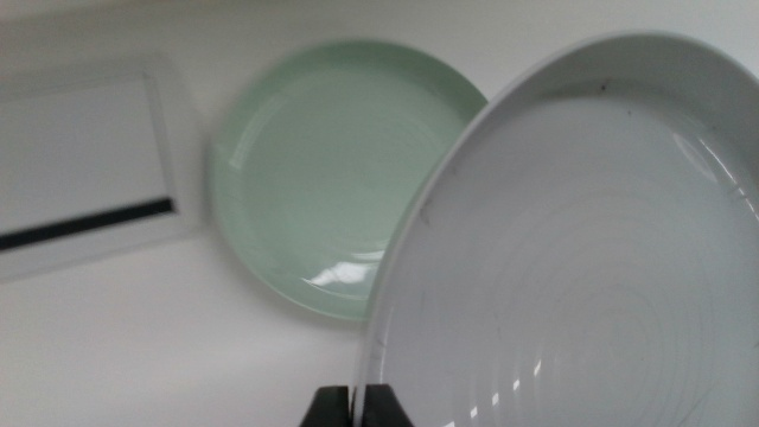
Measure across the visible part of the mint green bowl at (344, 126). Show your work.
Actual span ≈ 18.3 cm
Opposite edges: (261, 280), (393, 46)
Span in the image = √((393 - 261)² + (280 - 46)²) = 269 px
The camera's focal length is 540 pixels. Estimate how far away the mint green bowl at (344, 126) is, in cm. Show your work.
Depth = focal length · actual span / span in the image = 540 · 18.3 / 269 = 36.7 cm
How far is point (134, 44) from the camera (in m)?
0.36
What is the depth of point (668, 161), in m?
0.16
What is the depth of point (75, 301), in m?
0.31
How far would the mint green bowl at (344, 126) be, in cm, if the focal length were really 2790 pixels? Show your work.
Depth = focal length · actual span / span in the image = 2790 · 18.3 / 269 = 189.8 cm
